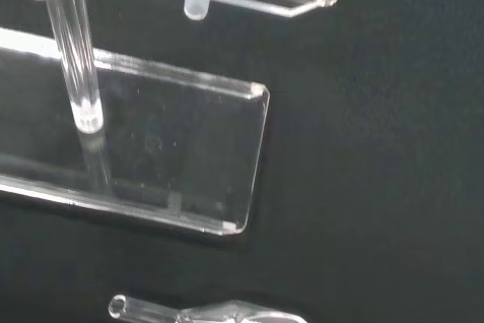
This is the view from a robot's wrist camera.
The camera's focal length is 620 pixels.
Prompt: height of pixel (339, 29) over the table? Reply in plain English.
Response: Its height is 0.0 cm.

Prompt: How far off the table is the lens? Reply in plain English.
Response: It's 32.4 cm up.

